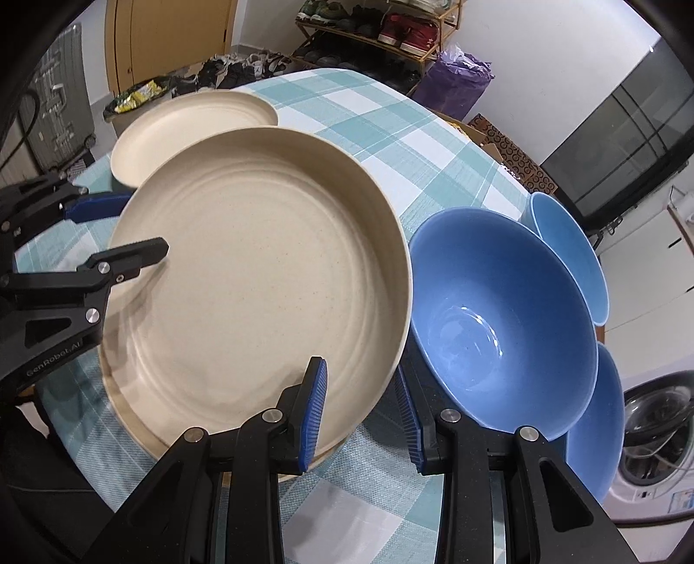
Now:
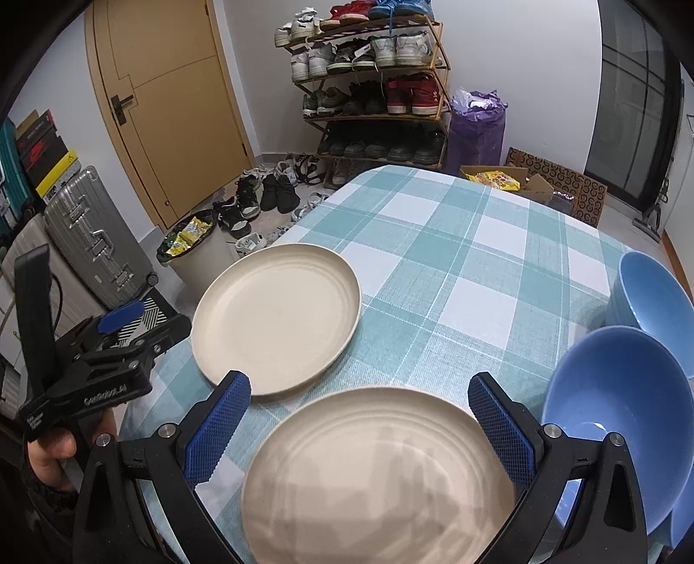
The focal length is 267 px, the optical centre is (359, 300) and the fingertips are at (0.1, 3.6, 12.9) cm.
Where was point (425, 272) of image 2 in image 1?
[343, 142]
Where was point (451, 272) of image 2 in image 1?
[367, 150]
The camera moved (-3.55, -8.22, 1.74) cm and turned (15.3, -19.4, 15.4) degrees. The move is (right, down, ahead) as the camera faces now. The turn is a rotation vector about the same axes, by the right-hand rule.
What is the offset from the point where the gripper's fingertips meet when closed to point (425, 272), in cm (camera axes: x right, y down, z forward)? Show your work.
In image 1: (343, 142)
Lens distortion: too large to triangulate
Depth by eye ≈ 31.1 cm
Right of the camera ≈ 7.9 cm
Down from the camera ≈ -3.4 cm
Offset = (right, down, depth) − fingertips = (7.9, -3.4, 31.1) − (0.1, 3.6, 12.9) = (7.8, -7.0, 18.2) cm
If I closed now, would that point be between the fingertips? no
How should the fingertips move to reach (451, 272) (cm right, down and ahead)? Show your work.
In image 1: (367, 150)
Lens distortion: too large to triangulate
Depth by eye ≈ 30.6 cm
Right of the camera ≈ 11.1 cm
Down from the camera ≈ -3.4 cm
Offset = (right, down, depth) − fingertips = (11.1, -3.4, 30.6) − (0.1, 3.6, 12.9) = (11.0, -7.0, 17.7) cm
If I closed now, would that point be between the fingertips? no
